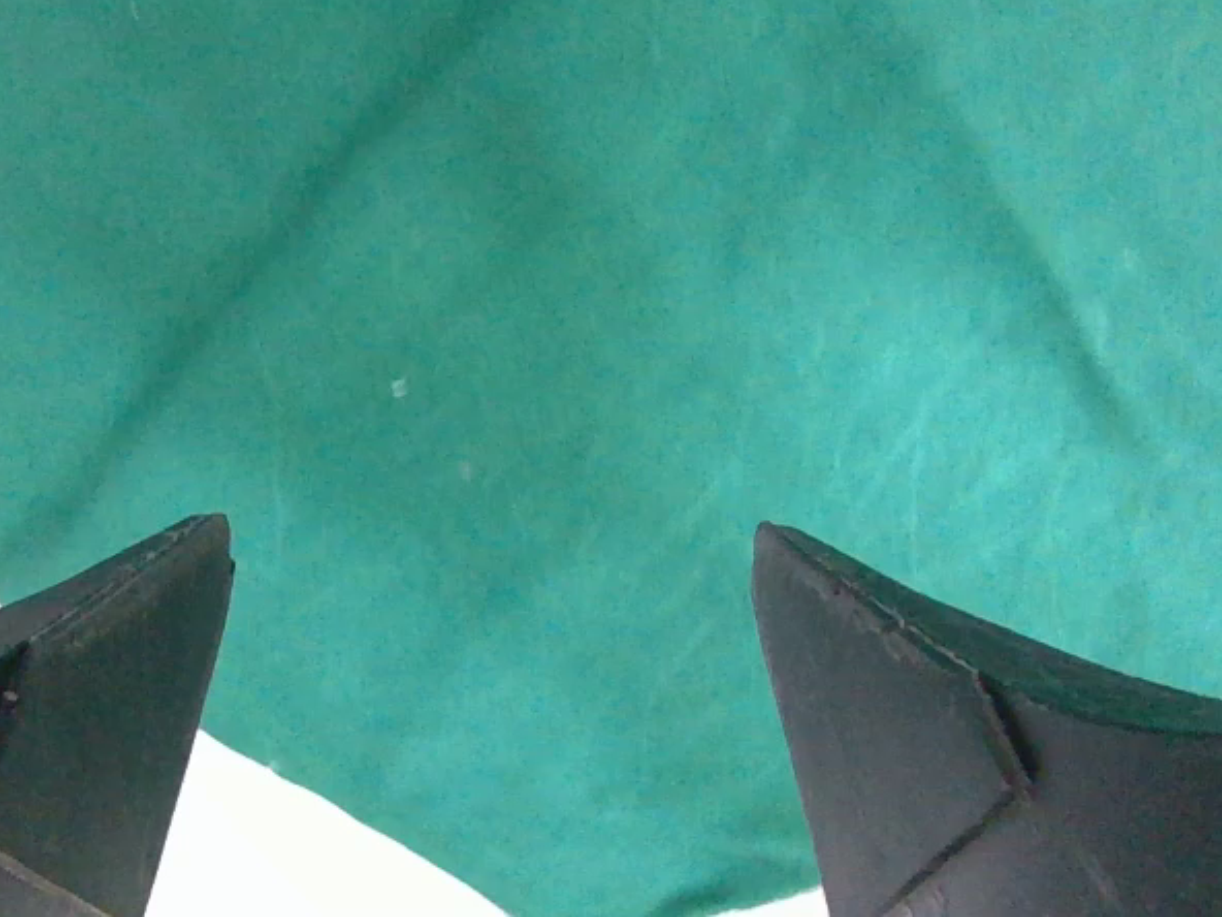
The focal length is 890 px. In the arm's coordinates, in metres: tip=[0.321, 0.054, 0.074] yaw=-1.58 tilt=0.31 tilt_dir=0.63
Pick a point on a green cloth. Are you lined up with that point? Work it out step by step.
Green cloth: pixel (500, 255)
Going straight down, the gripper lands at: (540, 358)
Error right in the picture ≈ -0.008 m
Error up in the picture ≈ 0.024 m
Picture right, in the arm's axes = (cos(yaw), sin(yaw)) = (cos(-1.58), sin(-1.58)) = (-0.009, -1.000)
Picture up, in the arm's axes = (-sin(yaw), cos(yaw)) = (1.000, -0.009)
Move = error right × picture right + error up × picture up = -0.008 × (-0.009, -1.000) + 0.024 × (1.000, -0.009) = (0.024, 0.008) m
New position = tip + move = (0.321, 0.054) + (0.024, 0.008) = (0.345, 0.062) m
Length of the move = √(0.024² + 0.008²) = 0.025 m
Lined up (within 0.02 m)? 0.025 ≥ 0.02, so no
